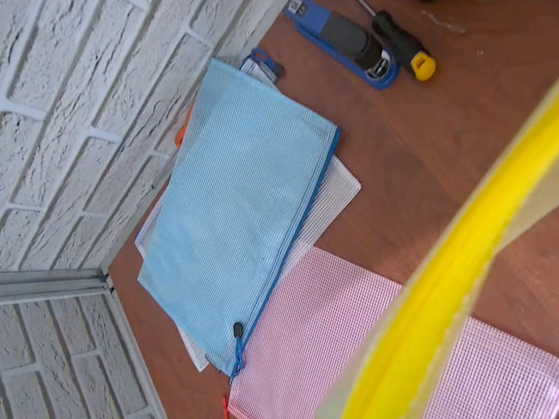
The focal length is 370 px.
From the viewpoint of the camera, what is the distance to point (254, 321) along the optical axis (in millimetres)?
498

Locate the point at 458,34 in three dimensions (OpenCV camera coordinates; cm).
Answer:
(17.9, -16.3, 35.4)

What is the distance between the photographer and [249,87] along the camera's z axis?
0.52 meters

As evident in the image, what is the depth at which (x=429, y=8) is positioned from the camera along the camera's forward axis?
374 mm

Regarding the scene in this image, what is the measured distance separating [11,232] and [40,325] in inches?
5.77

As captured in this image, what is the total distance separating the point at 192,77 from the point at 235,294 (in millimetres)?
292

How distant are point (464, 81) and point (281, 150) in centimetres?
23.1

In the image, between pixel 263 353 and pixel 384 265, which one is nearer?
pixel 384 265

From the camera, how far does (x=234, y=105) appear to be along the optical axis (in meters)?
0.53

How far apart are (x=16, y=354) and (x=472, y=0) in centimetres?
73.4

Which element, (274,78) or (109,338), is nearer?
(274,78)

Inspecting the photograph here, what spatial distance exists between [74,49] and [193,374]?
43.8cm

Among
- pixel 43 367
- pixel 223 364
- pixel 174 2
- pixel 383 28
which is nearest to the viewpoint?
pixel 383 28

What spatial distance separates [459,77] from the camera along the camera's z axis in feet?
1.15

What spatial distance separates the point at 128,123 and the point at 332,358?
41.0 centimetres

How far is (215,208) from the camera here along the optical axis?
562 mm

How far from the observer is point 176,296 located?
23.80 inches

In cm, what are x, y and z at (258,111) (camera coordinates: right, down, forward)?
(-2.4, -12.1, 51.2)

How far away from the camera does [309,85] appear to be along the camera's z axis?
0.47m

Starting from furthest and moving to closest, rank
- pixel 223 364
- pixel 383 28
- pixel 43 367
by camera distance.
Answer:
pixel 43 367
pixel 223 364
pixel 383 28

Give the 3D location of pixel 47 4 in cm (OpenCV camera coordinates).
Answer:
(-22.6, -19.0, 41.5)

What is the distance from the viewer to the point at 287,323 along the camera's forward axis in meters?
0.47

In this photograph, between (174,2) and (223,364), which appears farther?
(223,364)
